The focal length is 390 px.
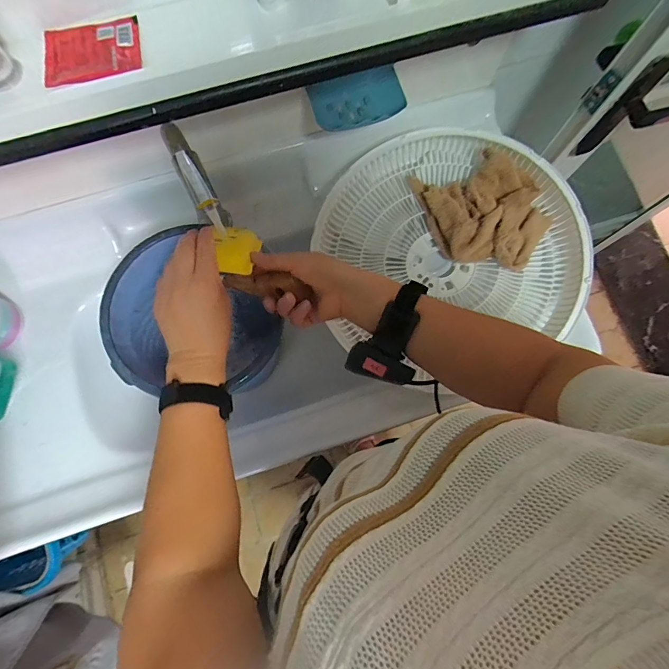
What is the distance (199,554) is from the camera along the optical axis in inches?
11.69

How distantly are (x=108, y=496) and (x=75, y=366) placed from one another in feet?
0.67

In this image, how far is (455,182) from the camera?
0.59m

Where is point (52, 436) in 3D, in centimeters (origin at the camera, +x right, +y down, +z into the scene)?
(-43.3, 15.6, 60.2)

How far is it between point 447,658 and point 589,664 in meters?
0.05

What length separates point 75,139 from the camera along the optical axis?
37.3cm

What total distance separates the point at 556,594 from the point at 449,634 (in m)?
0.05

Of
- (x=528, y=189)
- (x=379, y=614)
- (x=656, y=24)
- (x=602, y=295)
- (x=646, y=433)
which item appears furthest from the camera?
(x=602, y=295)

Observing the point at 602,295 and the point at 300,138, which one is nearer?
the point at 300,138

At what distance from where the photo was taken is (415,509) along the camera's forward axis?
22.9cm

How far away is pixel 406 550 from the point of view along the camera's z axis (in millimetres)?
207

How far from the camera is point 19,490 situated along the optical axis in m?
0.57

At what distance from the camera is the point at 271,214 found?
68.6 centimetres

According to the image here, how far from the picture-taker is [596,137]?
543 mm

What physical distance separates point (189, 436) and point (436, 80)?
0.67 metres

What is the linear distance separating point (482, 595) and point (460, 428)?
0.10m

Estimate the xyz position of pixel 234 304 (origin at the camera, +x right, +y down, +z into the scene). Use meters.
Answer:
(-0.167, -0.050, 0.656)

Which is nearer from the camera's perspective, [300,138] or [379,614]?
[379,614]

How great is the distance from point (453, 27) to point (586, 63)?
24.0cm

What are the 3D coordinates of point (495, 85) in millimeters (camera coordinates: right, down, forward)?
(241, -371, 586)

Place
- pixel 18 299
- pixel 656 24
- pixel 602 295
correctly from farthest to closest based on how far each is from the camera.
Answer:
pixel 602 295 > pixel 18 299 > pixel 656 24

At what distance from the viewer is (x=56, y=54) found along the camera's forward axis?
357mm

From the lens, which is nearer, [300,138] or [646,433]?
[646,433]
